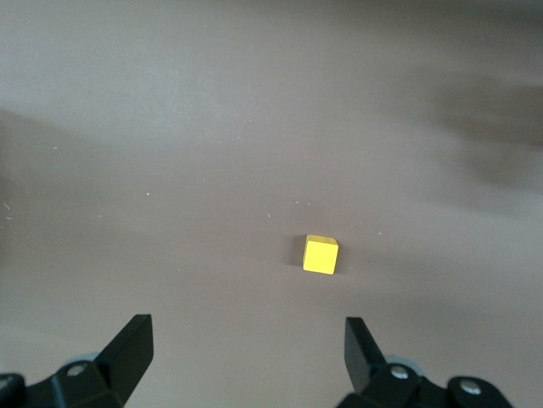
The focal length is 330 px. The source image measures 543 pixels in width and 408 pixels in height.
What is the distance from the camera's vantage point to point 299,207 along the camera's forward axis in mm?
566

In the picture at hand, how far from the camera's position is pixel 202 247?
0.589 m

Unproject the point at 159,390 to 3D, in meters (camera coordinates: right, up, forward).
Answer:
(-0.222, -0.361, 0.635)

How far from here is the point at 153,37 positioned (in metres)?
0.547

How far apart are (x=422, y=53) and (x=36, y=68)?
0.654m

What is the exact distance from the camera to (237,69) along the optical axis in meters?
0.543

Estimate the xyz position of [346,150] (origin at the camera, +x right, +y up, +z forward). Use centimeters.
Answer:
(12.1, 9.2, 54.7)

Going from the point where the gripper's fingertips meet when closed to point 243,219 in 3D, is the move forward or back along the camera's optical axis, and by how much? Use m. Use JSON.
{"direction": "forward", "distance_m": 0.413}

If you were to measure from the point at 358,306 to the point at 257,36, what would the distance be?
489 millimetres

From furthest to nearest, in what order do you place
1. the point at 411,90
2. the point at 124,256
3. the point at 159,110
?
the point at 124,256, the point at 159,110, the point at 411,90

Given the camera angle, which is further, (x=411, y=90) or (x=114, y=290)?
(x=114, y=290)

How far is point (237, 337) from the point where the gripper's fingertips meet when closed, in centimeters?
48.4

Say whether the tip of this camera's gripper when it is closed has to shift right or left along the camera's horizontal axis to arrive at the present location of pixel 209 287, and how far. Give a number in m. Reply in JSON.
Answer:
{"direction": "left", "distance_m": 0.107}

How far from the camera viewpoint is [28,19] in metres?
0.559

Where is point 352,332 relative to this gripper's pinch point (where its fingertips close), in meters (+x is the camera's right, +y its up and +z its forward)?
(0.044, 0.007, -0.027)

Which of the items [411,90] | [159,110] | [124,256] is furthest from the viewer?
[124,256]

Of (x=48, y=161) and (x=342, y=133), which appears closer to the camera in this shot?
(x=342, y=133)

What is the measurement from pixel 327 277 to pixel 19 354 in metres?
0.628

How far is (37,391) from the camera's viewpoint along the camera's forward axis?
0.343 ft

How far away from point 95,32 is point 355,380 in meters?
0.651

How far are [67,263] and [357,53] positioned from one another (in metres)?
0.638

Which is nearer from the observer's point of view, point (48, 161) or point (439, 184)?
point (439, 184)

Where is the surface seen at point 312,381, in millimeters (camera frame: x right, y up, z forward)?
(73, -327, 607)

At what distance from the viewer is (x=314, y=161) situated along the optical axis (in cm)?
55.4

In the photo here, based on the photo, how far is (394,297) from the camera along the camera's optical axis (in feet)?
1.884

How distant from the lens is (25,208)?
60.6 cm

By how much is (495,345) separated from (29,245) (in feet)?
2.851
